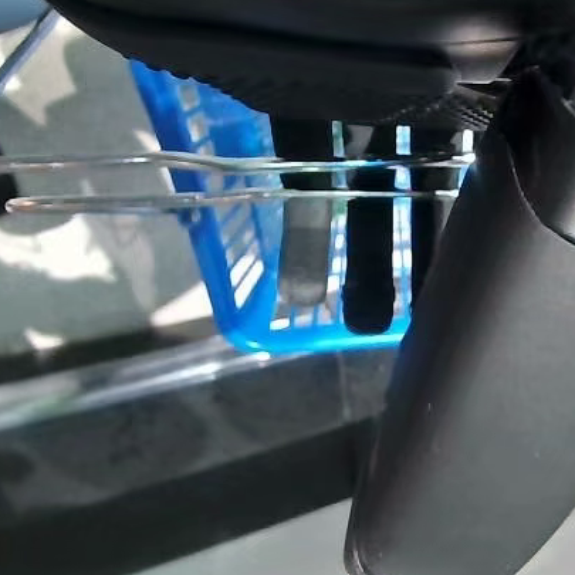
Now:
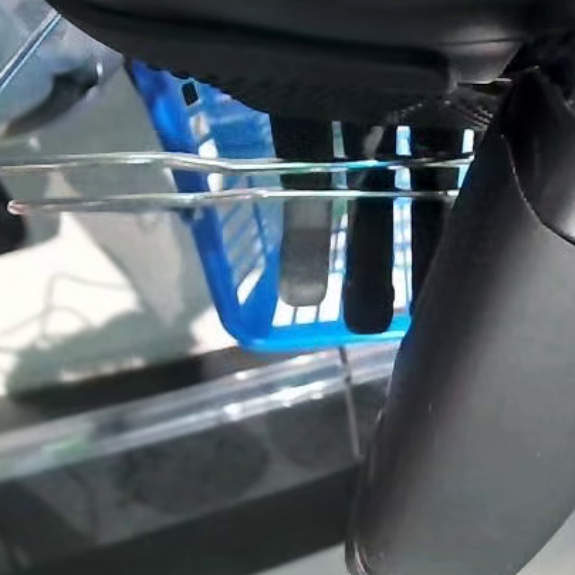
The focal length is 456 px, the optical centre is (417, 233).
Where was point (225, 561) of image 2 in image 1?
[214, 521]
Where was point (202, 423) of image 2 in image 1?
[195, 380]
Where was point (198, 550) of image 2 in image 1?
[188, 509]
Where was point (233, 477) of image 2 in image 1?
[224, 436]
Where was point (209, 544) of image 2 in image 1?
[199, 503]
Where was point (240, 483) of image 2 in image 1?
[231, 442]
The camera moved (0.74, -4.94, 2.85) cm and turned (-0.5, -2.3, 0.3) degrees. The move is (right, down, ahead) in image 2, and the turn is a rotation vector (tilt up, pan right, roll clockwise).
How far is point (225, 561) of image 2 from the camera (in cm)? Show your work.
In image 1: (214, 521)
Lens distortion: small
With the camera's turn undone = (214, 521) rotated by (0.5, 2.3, -0.3) degrees = (238, 512)
Parallax in y = 512 − 561 = -49 px
Pixels from centre = 512 − 233 = 279 px
Depth = (focal length × move down − pixels from centre × move ahead) / parallax = (456 × (-4.94) − 279 × 2.85) / (-49) = (-2252.64 − 795.15) / (-49) = -3047.79 / (-49) = 62.2 cm
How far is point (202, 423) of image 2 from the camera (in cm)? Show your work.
In image 1: (195, 380)
Lens distortion: small
With the camera's turn undone = (195, 380) rotated by (0.5, 2.3, -0.3) degrees = (219, 374)
Parallax in y = 374 − 423 = -49 px
Pixels from centre = 374 − 233 = 141 px
Depth = (focal length × move down − pixels from centre × move ahead) / parallax = (456 × (-4.94) − 141 × 2.85) / (-49) = (-2252.64 − 401.85) / (-49) = -2654.49 / (-49) = 54.2 cm
